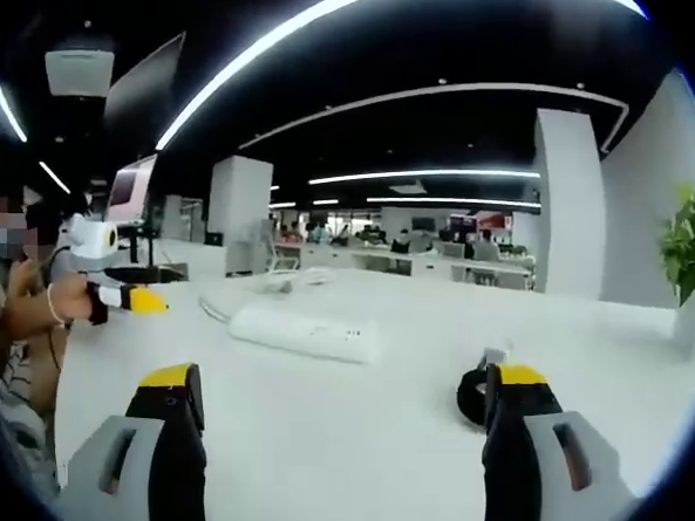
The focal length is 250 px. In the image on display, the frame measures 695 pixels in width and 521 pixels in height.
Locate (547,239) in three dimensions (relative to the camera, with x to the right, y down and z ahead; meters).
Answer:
(2.174, -0.225, 2.015)

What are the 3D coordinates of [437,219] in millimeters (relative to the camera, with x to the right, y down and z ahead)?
(1931, -876, 4986)

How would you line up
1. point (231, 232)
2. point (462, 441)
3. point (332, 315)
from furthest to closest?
point (231, 232), point (332, 315), point (462, 441)

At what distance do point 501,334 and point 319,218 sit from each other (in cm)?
512.0

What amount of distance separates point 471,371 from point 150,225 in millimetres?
1904

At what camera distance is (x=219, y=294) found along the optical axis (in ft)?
1.796

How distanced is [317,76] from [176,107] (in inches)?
84.76

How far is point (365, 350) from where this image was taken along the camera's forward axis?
0.902 feet

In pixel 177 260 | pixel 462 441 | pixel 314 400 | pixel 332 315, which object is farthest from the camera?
pixel 177 260

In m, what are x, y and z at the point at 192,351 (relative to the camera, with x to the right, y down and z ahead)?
(-0.201, 0.120, 0.259)

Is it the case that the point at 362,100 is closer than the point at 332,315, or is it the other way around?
the point at 332,315

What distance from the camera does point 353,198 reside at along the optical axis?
5.215 meters

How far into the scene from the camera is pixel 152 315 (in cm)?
34.4

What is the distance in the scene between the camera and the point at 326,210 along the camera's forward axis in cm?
525.4

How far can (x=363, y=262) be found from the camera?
9.918 feet

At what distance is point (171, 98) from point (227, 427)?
155.25 inches

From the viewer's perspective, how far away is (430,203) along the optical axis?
5.036 metres

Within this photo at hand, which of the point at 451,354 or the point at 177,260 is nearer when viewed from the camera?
the point at 451,354

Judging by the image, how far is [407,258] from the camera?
2.550 m

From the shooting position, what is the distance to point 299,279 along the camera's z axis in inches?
26.74

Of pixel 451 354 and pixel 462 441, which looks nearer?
pixel 462 441

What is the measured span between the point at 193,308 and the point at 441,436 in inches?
18.76

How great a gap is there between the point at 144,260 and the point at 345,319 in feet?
5.910
